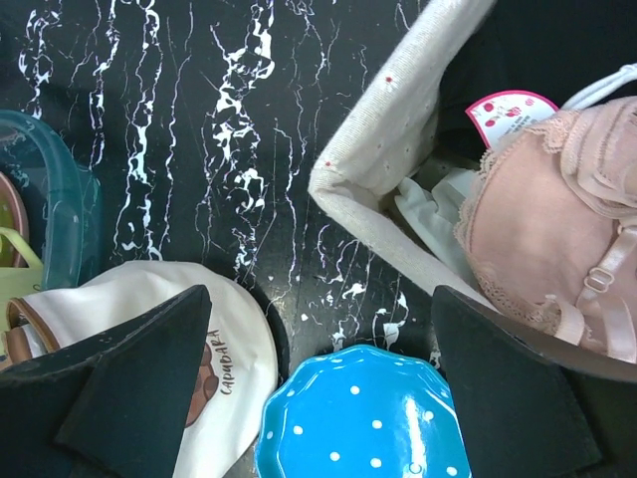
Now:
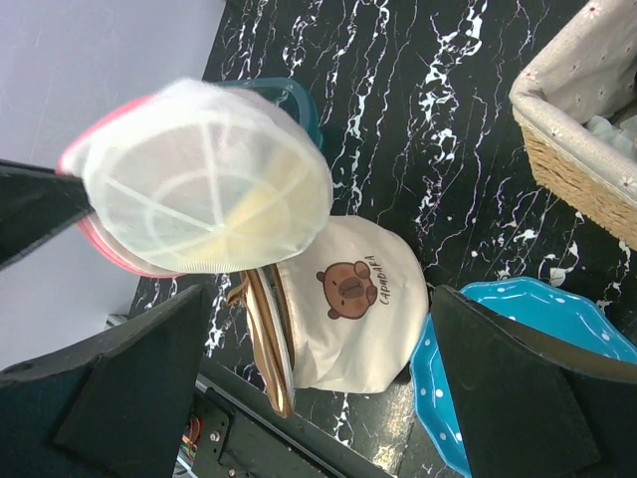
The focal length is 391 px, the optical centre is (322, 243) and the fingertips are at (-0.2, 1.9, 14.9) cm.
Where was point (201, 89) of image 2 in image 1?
out of view
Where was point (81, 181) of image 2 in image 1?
out of view
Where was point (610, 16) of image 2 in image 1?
[409, 87]
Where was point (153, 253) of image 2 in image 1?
out of view
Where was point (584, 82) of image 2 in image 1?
[391, 150]
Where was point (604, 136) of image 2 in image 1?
[419, 210]
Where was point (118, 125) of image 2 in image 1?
out of view
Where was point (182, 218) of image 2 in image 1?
out of view
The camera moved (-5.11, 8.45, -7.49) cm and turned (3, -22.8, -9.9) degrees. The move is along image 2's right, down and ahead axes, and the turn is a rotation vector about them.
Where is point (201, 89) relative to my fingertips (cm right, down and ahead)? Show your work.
Match in image 1: out of view, so can't triangulate
Depth ≈ 21.1 cm
Right of the camera = (x − centre x) × depth / focal length = (201 − 322) × 21.1 / 391 = -6.5 cm
Down from the camera = (y − centre y) × depth / focal length = (89 − 243) × 21.1 / 391 = -8.3 cm
Offset = (right, down, depth) − fingertips = (-6.5, -8.3, 21.1) − (-0.2, 1.9, 14.9) = (-6.3, -10.2, 6.2) cm
Between the fingers? no
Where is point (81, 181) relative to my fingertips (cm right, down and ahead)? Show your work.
Match in image 1: out of view, so can't triangulate
Depth ≈ 24.4 cm
Right of the camera ≈ -15.3 cm
Down from the camera ≈ -3.9 cm
Offset = (right, down, depth) − fingertips = (-15.3, -3.9, 24.4) − (-0.2, 1.9, 14.9) = (-15.1, -5.8, 9.5) cm
Between the fingers? no
